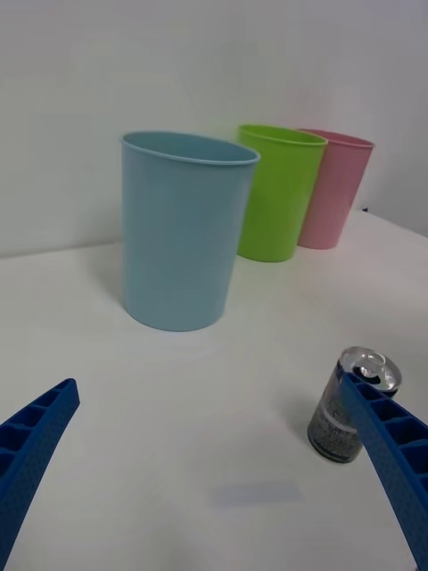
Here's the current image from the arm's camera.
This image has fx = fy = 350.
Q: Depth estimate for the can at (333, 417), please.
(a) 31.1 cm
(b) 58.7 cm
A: (a) 31.1 cm
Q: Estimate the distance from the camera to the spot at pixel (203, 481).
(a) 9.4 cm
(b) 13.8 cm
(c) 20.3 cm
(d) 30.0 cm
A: (d) 30.0 cm
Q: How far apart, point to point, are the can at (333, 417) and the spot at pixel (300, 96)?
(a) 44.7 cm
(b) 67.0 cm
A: (b) 67.0 cm
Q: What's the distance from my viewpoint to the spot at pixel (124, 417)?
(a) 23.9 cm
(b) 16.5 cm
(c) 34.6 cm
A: (c) 34.6 cm
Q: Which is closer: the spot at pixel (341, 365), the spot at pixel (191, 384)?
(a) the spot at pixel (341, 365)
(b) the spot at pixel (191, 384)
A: (a) the spot at pixel (341, 365)
